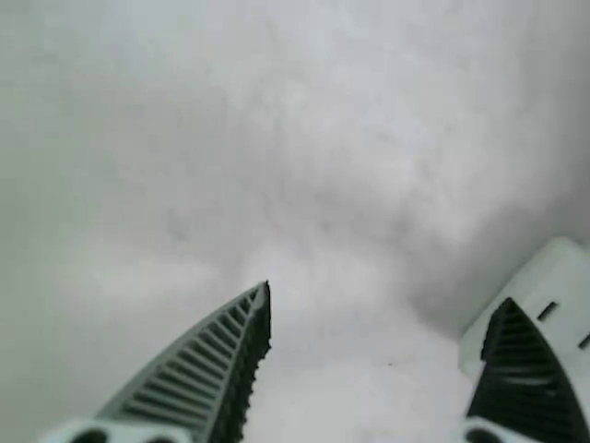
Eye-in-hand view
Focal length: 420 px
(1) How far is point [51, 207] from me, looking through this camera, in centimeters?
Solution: 12.7 cm
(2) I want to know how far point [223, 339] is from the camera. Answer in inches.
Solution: 4.0 in
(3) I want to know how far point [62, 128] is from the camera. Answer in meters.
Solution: 0.119 m
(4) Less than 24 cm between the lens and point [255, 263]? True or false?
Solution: true
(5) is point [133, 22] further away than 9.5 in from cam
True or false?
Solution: false
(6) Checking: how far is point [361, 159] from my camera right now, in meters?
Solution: 0.120 m
